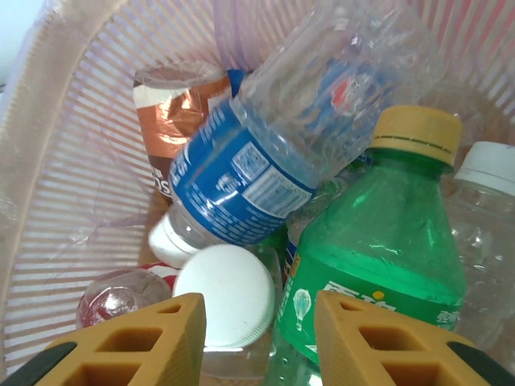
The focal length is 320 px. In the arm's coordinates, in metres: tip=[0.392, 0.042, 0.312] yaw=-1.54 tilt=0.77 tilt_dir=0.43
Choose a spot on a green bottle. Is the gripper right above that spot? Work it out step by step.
Green bottle: pixel (378, 266)
Where the gripper would land: (286, 299)
Error right in the image ≈ 0.033 m
Error up in the image ≈ 0.012 m
Image right, in the arm's axes = (cos(yaw), sin(yaw)) = (cos(-1.54), sin(-1.54)) = (0.031, -1.000)
Image up, in the arm's axes = (-sin(yaw), cos(yaw)) = (1.000, 0.031)
Move = error right × image right + error up × image up = 0.033 × (0.031, -1.000) + 0.012 × (1.000, 0.031) = (0.013, -0.033) m
Target = tip + move = (0.392, 0.042) + (0.013, -0.033) = (0.405, 0.009) m
Length of the move = √(0.013² + (-0.033)²) = 0.035 m
Lined up (within 0.02 m)? 0.035 ≥ 0.02, so no
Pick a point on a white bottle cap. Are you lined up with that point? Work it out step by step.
White bottle cap: pixel (226, 293)
Where the gripper would land: (286, 299)
Error right in the image ≈ -0.024 m
Error up in the image ≈ 0.002 m
Image right, in the arm's axes = (cos(yaw), sin(yaw)) = (cos(-1.54), sin(-1.54)) = (0.031, -1.000)
Image up, in the arm's axes = (-sin(yaw), cos(yaw)) = (1.000, 0.031)
Move = error right × image right + error up × image up = -0.024 × (0.031, -1.000) + 0.002 × (1.000, 0.031) = (0.001, 0.024) m
Target = tip + move = (0.392, 0.042) + (0.001, 0.024) = (0.393, 0.066) m
Length of the move = √(0.001² + 0.024²) = 0.024 m
Lined up (within 0.02 m)? 0.024 ≥ 0.02, so no
